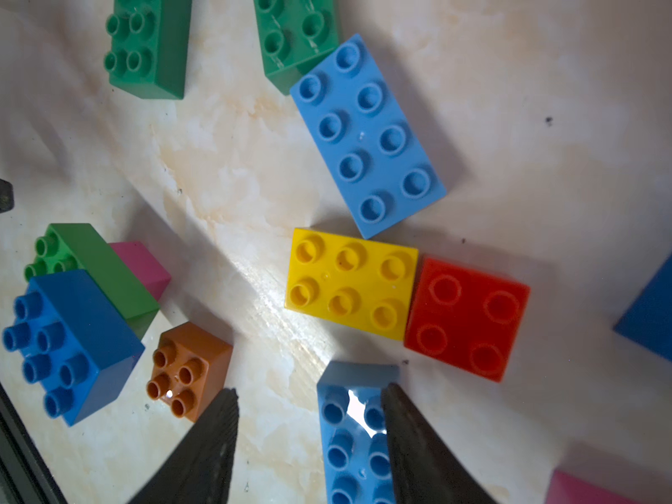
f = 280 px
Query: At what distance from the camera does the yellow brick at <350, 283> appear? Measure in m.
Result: roughly 0.110 meters
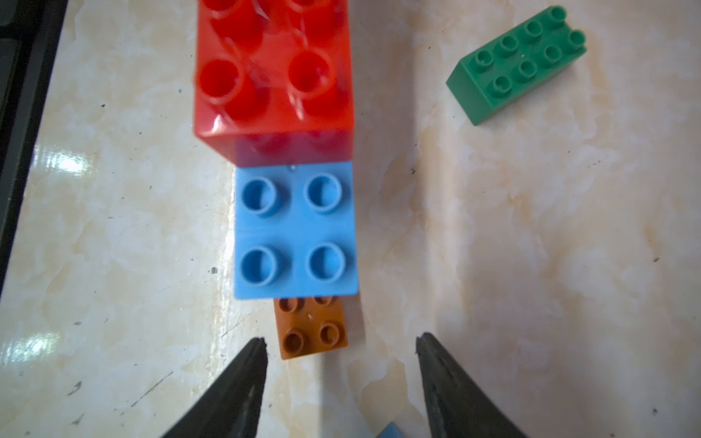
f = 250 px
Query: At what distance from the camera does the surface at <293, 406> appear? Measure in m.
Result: roughly 0.127 meters
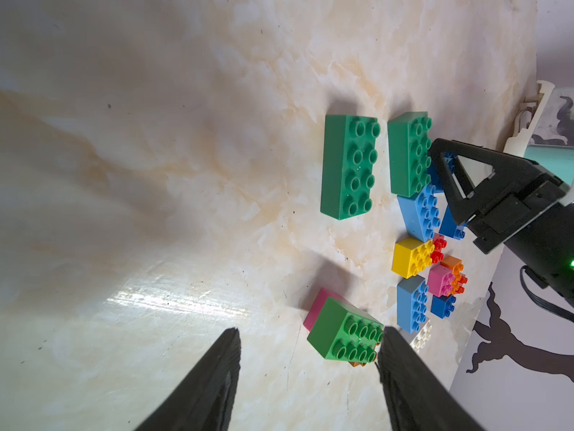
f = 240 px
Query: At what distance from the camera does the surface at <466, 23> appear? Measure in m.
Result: roughly 0.225 meters
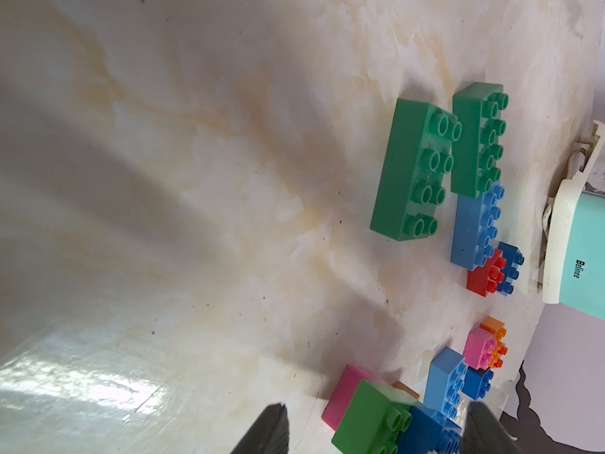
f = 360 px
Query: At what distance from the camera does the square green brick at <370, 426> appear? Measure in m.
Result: roughly 0.166 meters
